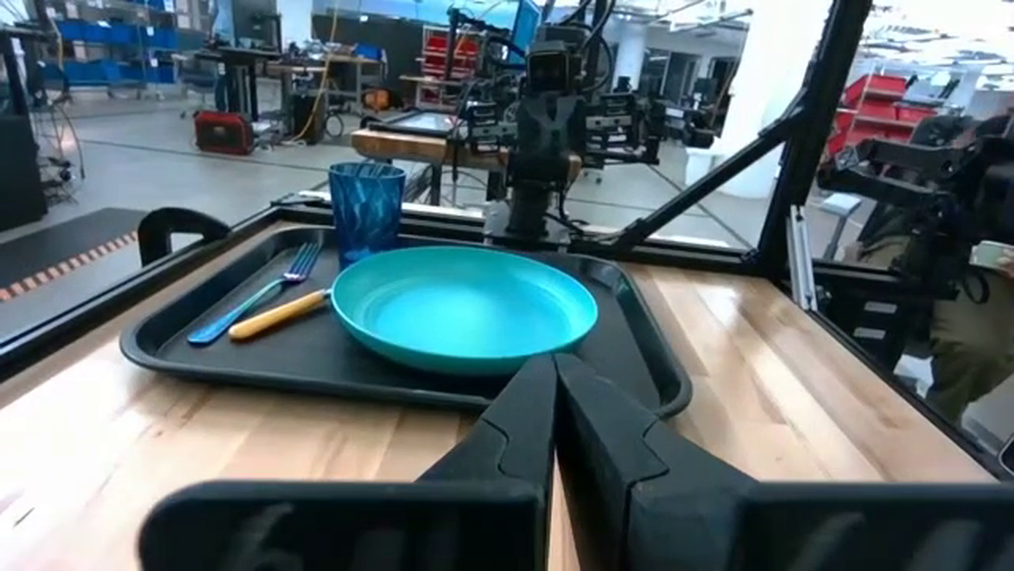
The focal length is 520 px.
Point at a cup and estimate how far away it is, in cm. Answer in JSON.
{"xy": [366, 203], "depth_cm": 57.6}
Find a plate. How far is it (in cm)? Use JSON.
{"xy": [461, 306], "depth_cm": 53.6}
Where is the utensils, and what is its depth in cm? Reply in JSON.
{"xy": [282, 316], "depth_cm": 46.9}
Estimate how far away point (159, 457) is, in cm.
30.9
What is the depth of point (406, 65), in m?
5.615
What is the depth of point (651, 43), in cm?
501.7
